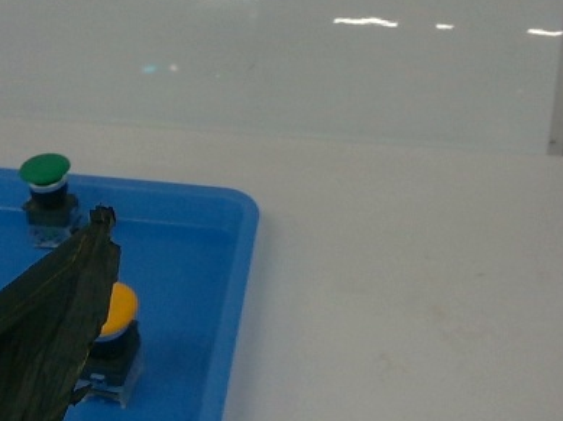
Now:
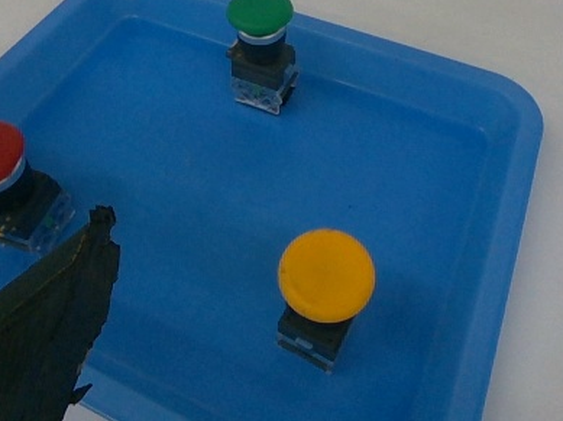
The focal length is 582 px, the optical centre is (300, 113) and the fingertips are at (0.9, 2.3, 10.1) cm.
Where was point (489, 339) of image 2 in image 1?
[229, 347]
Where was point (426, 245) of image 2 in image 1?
[189, 310]
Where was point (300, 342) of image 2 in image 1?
[95, 376]
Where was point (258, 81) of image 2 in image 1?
[50, 224]
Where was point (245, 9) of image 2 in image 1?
[33, 167]
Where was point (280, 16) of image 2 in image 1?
[61, 168]
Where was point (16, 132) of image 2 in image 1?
out of view
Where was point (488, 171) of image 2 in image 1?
[229, 252]
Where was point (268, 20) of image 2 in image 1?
[52, 172]
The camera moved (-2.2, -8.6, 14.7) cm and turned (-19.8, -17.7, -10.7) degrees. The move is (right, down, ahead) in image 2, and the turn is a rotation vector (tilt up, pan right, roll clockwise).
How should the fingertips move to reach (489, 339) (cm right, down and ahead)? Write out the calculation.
In image 1: (229, 347)
Lens distortion: small
With the camera's turn undone = (229, 347) rotated by (19.8, 17.7, 10.7) degrees = (388, 135)
Parallax in y = 135 - 339 = -204 px
Pixels from centre = 135 - 113 = 22 px
Depth = (focal length · move down - pixels from centre · move ahead) / parallax = (582 · (-8.6) - 22 · 14.7) / (-204) = (-5005.2 - 323.4) / (-204) = -5328.6 / (-204) = 26.1 cm
Right of the camera = (x - centre x) · depth / focal length = (489 - 300) · 26.1 / 582 = 8.5 cm
Down from the camera = (y - centre y) · depth / focal length = (339 - 113) · 26.1 / 582 = 10.1 cm
Offset = (right, down, depth) - fingertips = (8.5, 10.1, 26.1) - (0.9, 2.3, 10.1) = (7.6, 7.8, 16.0) cm
Between the fingers? no
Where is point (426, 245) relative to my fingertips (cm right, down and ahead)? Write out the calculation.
In image 1: (189, 310)
Lens distortion: small
With the camera's turn undone = (189, 310) rotated by (19.8, 17.7, 10.7) degrees = (358, 94)
Parallax in y = 94 - 245 = -151 px
Pixels from centre = 94 - 113 = -19 px
Depth = (focal length · move down - pixels from centre · move ahead) / parallax = (582 · (-8.6) - (-19) · 14.7) / (-151) = (-5005.2 - (-279.3)) / (-151) = -4725.9 / (-151) = 31.3 cm
Right of the camera = (x - centre x) · depth / focal length = (426 - 300) · 31.3 / 582 = 6.8 cm
Down from the camera = (y - centre y) · depth / focal length = (245 - 113) · 31.3 / 582 = 7.1 cm
Offset = (right, down, depth) - fingertips = (6.8, 7.1, 31.3) - (0.9, 2.3, 10.1) = (5.9, 4.8, 21.2) cm
Between the fingers? no
